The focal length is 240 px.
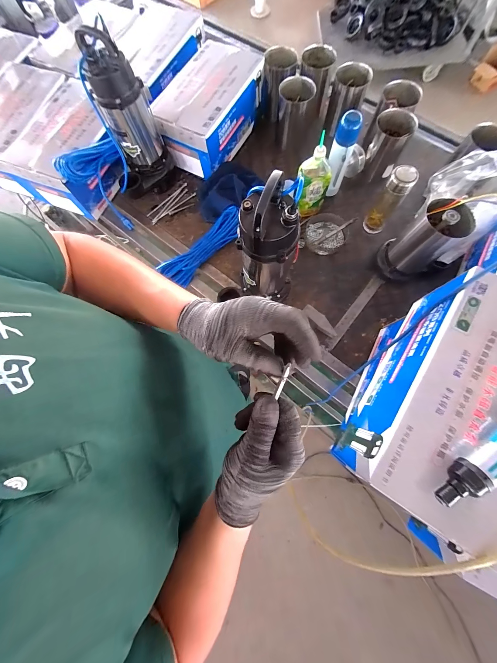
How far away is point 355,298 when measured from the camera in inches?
29.49

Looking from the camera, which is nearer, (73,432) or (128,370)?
(73,432)

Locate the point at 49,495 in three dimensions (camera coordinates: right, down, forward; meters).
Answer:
(-0.136, 0.112, 0.161)

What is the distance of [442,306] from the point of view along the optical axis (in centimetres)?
42.4

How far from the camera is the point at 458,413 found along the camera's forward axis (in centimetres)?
34.2

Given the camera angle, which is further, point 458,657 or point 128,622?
point 458,657

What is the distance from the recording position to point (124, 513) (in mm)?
206

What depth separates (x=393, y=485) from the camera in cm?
32.6

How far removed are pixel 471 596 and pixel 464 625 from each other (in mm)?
149

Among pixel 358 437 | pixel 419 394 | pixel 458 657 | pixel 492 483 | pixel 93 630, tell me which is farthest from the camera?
pixel 458 657

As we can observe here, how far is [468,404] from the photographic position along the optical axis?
1.129ft

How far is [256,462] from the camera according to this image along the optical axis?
226 millimetres

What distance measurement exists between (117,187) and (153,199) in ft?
0.43

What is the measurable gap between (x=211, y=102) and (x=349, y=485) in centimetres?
200.4

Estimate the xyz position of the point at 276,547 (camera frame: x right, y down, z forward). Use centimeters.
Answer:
(19.5, 148.0, 161.7)

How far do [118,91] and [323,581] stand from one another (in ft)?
7.41

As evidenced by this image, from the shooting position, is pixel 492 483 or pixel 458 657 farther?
pixel 458 657

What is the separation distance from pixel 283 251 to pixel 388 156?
0.67 m

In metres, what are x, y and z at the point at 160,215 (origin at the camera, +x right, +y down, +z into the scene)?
(-0.317, -0.415, 0.847)

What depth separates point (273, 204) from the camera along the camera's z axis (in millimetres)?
438

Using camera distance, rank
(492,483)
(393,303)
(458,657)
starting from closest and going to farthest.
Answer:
(492,483) → (393,303) → (458,657)

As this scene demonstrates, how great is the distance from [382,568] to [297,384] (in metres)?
0.94

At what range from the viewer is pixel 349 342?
2.360ft
